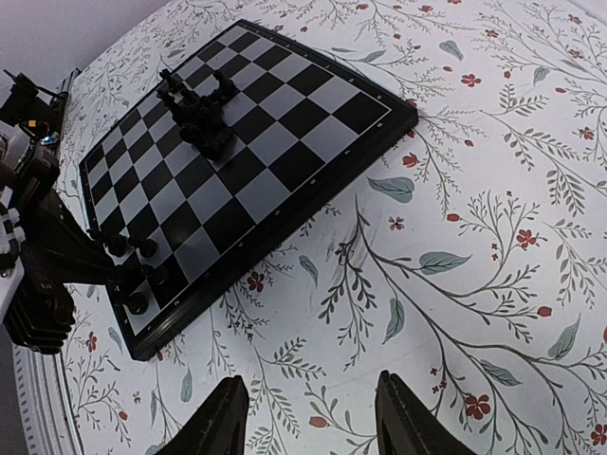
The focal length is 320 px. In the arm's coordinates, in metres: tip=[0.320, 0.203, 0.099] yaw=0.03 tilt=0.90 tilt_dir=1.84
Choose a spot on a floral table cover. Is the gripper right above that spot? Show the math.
Floral table cover: pixel (451, 270)
Spot straight below the gripper: (355, 377)
Error right in the image ≈ 0.064 m
Error up in the image ≈ 0.057 m
Image right, in the arm's axes = (cos(yaw), sin(yaw)) = (cos(0.03), sin(0.03)) = (1.000, 0.030)
Image up, in the arm's axes = (-sin(yaw), cos(yaw)) = (-0.030, 1.000)
Move = error right × image right + error up × image up = 0.064 × (1.000, 0.030) + 0.057 × (-0.030, 1.000) = (0.062, 0.059) m
Goal = tip + move = (0.320, 0.203) + (0.062, 0.059) = (0.382, 0.262) m
Length of the move = √(0.062² + 0.059²) = 0.086 m
Lined up (within 0.02 m)? 0.086 ≥ 0.02, so no
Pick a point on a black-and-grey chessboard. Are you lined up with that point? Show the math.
Black-and-grey chessboard: pixel (310, 122)
Spot straight below the gripper: (355, 377)
Error right in the image ≈ -0.017 m
Error up in the image ≈ 0.179 m
Image right, in the arm's axes = (cos(yaw), sin(yaw)) = (cos(0.03), sin(0.03)) = (1.000, 0.030)
Image up, in the arm's axes = (-sin(yaw), cos(yaw)) = (-0.030, 1.000)
Move = error right × image right + error up × image up = -0.017 × (1.000, 0.030) + 0.179 × (-0.030, 1.000) = (-0.022, 0.178) m
Goal = tip + move = (0.320, 0.203) + (-0.022, 0.178) = (0.298, 0.381) m
Length of the move = √((-0.022)² + 0.178²) = 0.179 m
Lined up (within 0.02 m)? 0.179 ≥ 0.02, so no
